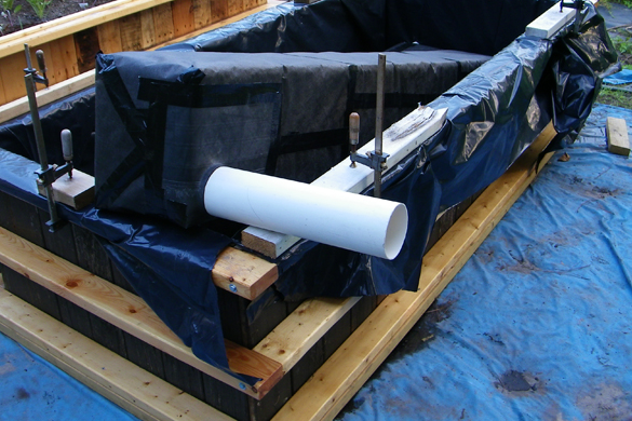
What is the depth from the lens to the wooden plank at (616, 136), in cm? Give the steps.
Opposite edges: (615, 117), (618, 154)
True size across the view ≈ 17.3 cm
Size in pixels = √((618 - 615)² + (154 - 117)²) = 37 px
Focal length ≈ 700 px
Depth = focal length × true size / size in pixels = 700 × 17.3 / 37 = 327.3 cm
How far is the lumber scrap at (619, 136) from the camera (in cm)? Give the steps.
Opposite edges: (615, 117), (618, 154)
True size across the view ≈ 17.3 cm
Size in pixels = √((618 - 615)² + (154 - 117)²) = 37 px
Depth = focal length × true size / size in pixels = 700 × 17.3 / 37 = 327.3 cm
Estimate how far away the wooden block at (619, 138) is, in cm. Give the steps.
Opposite edges: (615, 117), (618, 154)
True size across the view ≈ 17.3 cm
Size in pixels = √((618 - 615)² + (154 - 117)²) = 37 px
Depth = focal length × true size / size in pixels = 700 × 17.3 / 37 = 327.3 cm
